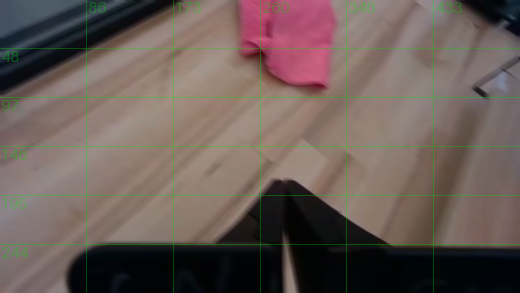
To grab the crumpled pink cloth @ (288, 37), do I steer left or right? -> It's right for the crumpled pink cloth @ (288, 37).
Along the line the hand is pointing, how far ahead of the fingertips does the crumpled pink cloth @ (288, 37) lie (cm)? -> The crumpled pink cloth @ (288, 37): 28.5 centimeters.
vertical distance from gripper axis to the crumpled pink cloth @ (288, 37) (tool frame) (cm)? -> Looks like 7.6 centimeters up.
